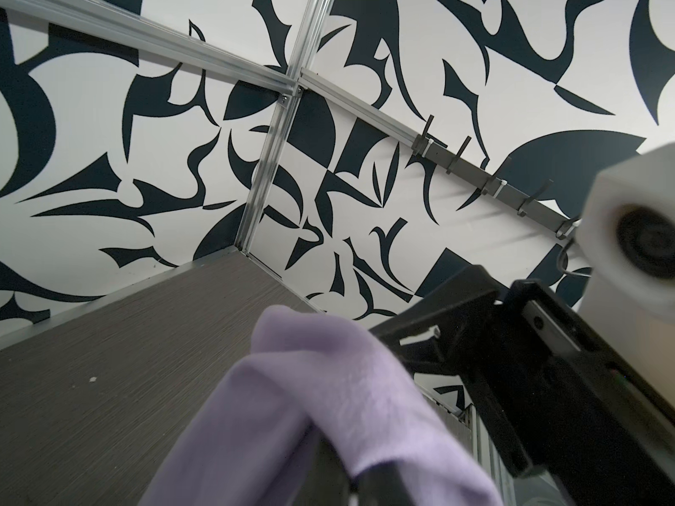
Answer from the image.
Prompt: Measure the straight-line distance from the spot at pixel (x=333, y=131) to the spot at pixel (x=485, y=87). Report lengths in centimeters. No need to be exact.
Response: Approximately 32 cm

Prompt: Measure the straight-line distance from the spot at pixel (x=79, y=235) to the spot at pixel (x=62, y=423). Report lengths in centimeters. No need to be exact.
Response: Approximately 24 cm

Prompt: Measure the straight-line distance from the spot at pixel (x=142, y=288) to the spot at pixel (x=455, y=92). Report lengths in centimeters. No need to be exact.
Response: Approximately 71 cm

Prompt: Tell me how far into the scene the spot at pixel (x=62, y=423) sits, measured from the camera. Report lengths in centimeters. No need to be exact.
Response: Approximately 37 cm

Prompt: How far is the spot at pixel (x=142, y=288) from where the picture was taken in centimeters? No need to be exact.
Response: Approximately 58 cm

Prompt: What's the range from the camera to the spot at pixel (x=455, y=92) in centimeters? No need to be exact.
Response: Approximately 53 cm

